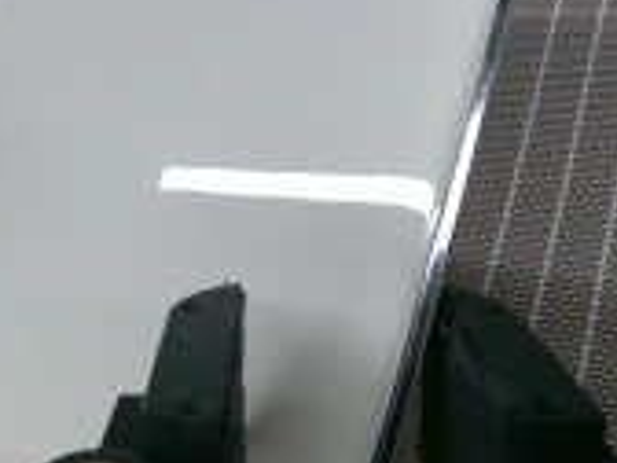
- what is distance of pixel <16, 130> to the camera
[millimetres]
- 161 millimetres
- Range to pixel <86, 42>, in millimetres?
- 167 millimetres
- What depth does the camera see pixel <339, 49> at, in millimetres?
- 135 millimetres
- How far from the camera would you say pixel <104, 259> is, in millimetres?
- 130 millimetres
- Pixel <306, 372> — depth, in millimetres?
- 98 millimetres
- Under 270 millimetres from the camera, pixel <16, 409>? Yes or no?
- yes
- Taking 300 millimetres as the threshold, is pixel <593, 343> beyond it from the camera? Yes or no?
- no
